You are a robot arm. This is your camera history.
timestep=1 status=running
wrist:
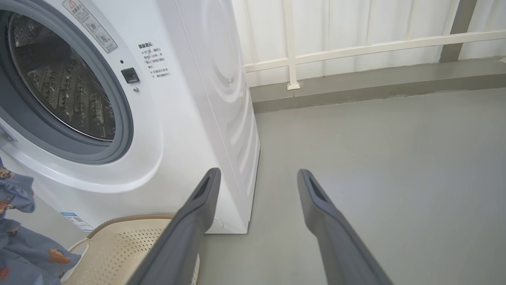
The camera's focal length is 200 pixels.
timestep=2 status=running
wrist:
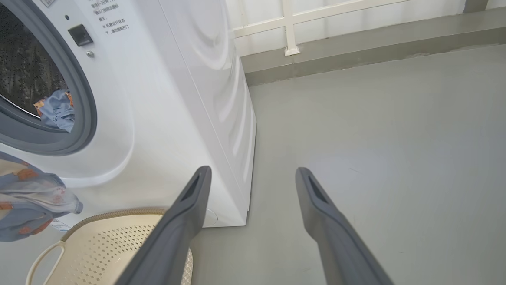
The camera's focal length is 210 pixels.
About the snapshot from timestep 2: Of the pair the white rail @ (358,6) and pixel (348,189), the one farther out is the white rail @ (358,6).
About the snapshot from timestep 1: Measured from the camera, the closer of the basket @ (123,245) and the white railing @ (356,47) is the basket.
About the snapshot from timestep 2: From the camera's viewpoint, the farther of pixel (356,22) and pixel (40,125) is pixel (356,22).
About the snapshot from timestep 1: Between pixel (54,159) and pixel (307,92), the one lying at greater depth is pixel (307,92).
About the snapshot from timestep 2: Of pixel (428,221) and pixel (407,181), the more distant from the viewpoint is pixel (407,181).
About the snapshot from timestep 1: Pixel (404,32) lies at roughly 82 centimetres from the camera.
